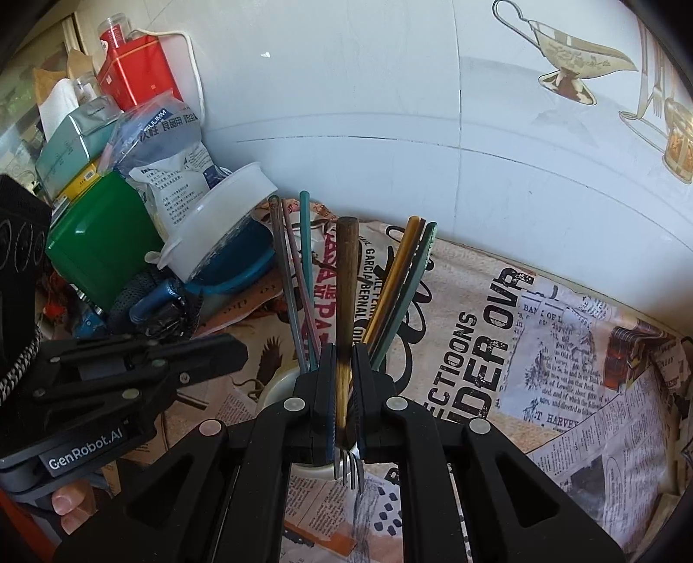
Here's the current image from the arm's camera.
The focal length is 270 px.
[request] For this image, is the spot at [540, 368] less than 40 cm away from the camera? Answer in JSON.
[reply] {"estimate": true}
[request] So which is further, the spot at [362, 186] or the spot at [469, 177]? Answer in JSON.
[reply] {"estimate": "spot at [362, 186]"}
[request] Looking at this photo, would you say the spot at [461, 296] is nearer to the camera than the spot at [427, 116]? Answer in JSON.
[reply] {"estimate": false}
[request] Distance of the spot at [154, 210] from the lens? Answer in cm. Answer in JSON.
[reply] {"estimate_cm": 25.8}
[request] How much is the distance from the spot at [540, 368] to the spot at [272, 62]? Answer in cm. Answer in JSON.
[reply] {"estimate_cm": 46.6}
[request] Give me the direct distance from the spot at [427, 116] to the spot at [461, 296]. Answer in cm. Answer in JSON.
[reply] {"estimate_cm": 21.5}
